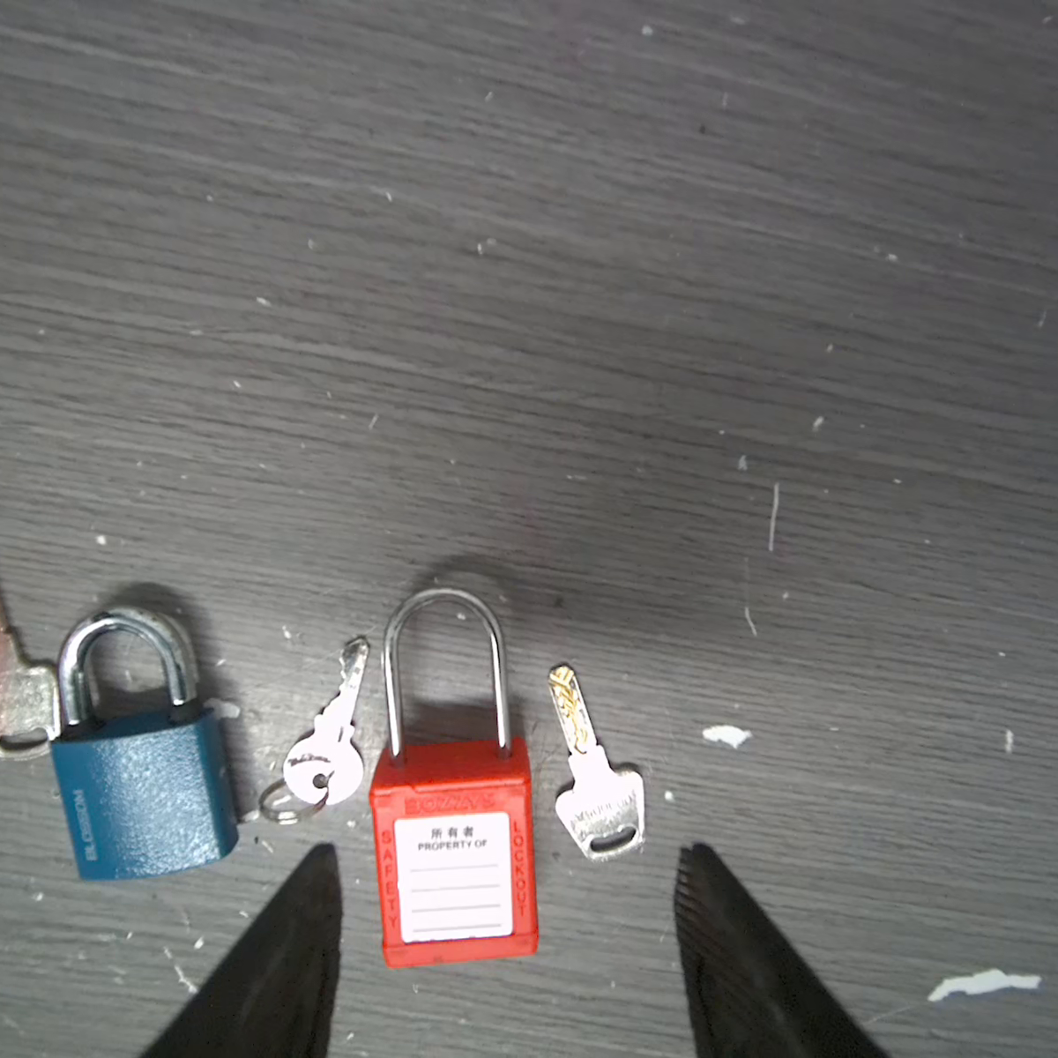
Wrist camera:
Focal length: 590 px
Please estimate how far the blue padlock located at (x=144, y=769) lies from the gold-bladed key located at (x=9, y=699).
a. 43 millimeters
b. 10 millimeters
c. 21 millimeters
a
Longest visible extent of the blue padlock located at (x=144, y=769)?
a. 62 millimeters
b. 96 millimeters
a
